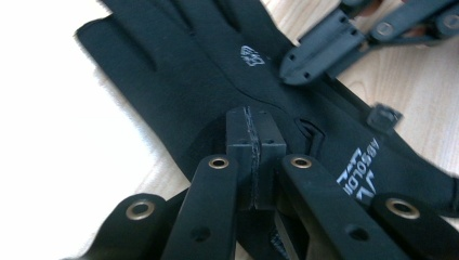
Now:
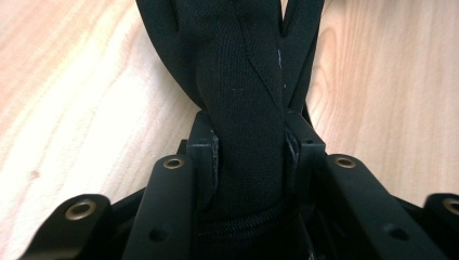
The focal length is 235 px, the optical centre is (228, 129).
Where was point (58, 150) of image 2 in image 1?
[102, 102]
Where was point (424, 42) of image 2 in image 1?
out of view
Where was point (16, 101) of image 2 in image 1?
[72, 48]
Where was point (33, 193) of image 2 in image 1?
[70, 137]
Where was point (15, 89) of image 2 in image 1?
[74, 37]
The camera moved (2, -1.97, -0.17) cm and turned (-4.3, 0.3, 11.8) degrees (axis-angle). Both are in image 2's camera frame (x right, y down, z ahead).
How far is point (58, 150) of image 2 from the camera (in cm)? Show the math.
Match in image 1: (102, 102)
Lens distortion: small
With the camera's turn undone = (102, 102) rotated by (4.3, -0.3, -11.8) degrees = (95, 111)
Shift in y = 111 - 150 = -39 px
Pixels from centre = 111 - 129 = -18 px
Depth = (focal length * move down - pixels from centre * move ahead) / shift = (235 * (-1.97) - (-18) * (-0.17)) / (-39) = (-462.95 - 3.06) / (-39) = -466.01 / (-39) = 11.9 cm
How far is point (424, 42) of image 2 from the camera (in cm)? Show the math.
Match in image 1: out of view, so can't triangulate
Depth ~ 19.0 cm
